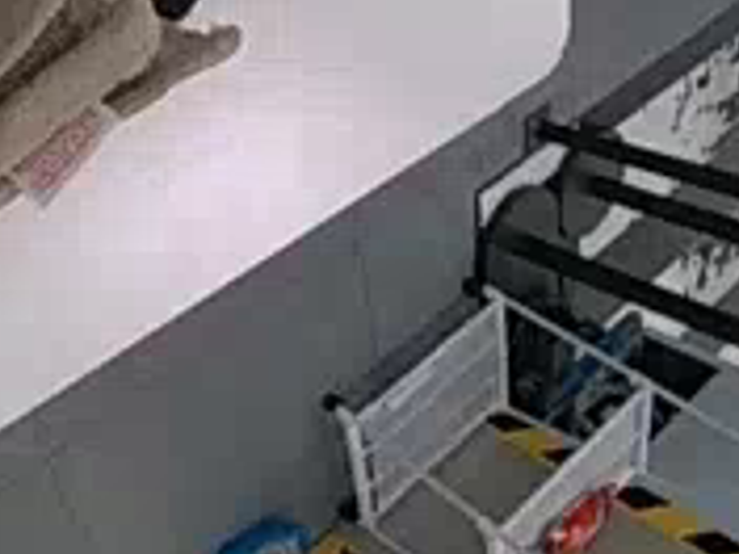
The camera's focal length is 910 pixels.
Q1. How much distance lies between pixel (476, 169) and pixel (10, 430), point to point? Measure in meters.
A1. Just about 1.24 meters.

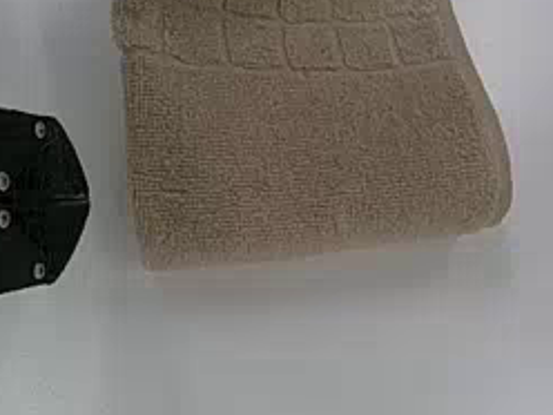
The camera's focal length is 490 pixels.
Q2. How much distance lies between the towel at (306, 155) and pixel (121, 213), point to point? Measure in meters.
A2. Just about 0.10 meters.

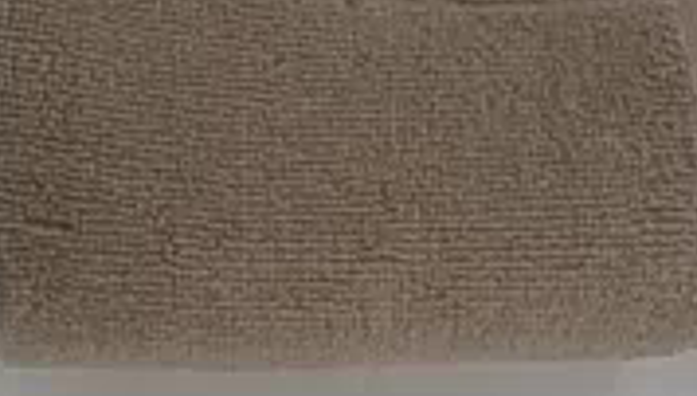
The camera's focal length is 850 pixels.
Q3. How much distance lies between pixel (632, 80) and the towel at (354, 158), point to point? Measure in meters.
A3. Just about 0.07 meters.

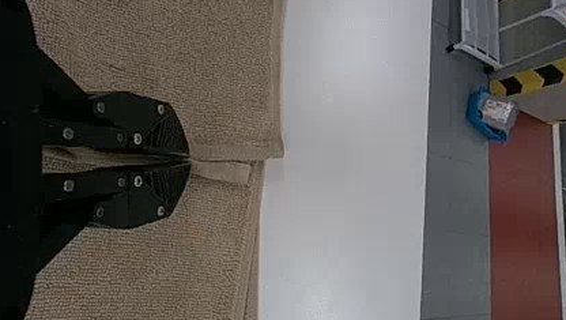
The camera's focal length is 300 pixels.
Q4. How much distance lies between the towel at (219, 172) and pixel (508, 145), point to point? Measure in meters.
A4. Just about 2.28 meters.

